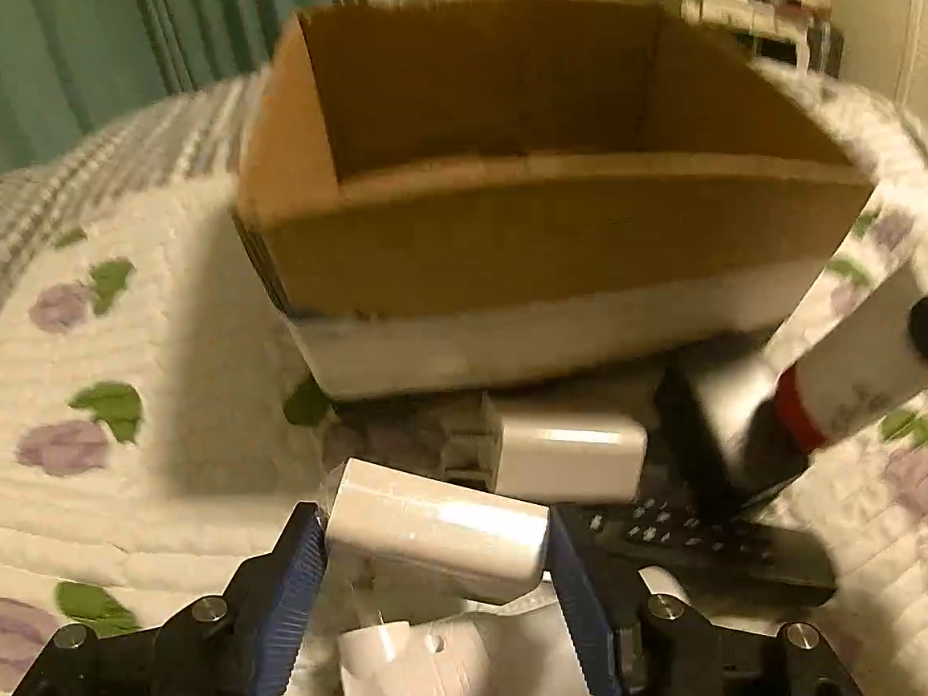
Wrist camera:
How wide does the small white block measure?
0.9 in.
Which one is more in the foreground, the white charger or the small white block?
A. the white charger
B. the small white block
B.
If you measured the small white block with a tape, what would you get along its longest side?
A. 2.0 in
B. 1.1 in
A.
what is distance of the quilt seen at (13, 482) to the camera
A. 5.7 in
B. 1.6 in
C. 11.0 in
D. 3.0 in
A.
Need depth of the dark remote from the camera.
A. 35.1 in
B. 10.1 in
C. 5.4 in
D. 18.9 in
C.
